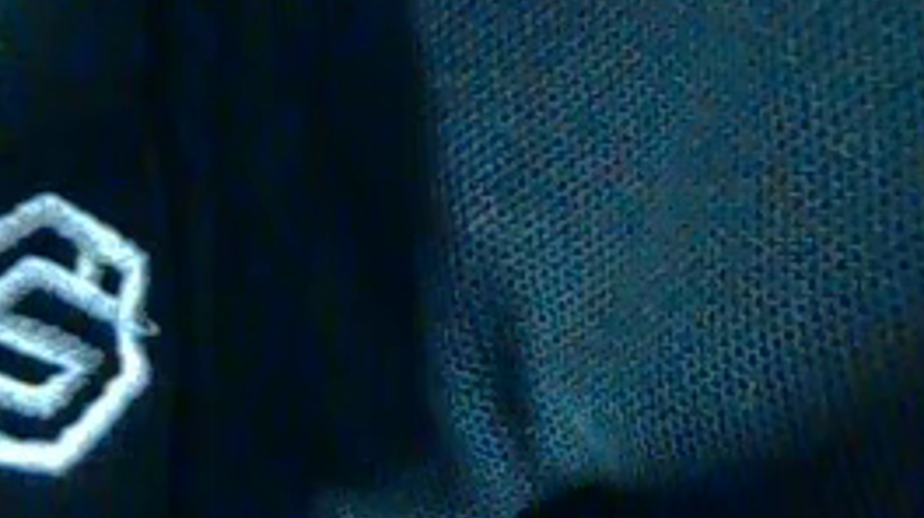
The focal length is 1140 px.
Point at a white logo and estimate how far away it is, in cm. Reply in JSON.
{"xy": [26, 299], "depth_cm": 9.3}
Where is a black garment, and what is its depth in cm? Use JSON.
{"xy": [841, 47], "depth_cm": 8.2}
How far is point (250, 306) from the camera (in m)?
0.102
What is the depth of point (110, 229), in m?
0.098
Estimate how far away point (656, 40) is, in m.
0.087
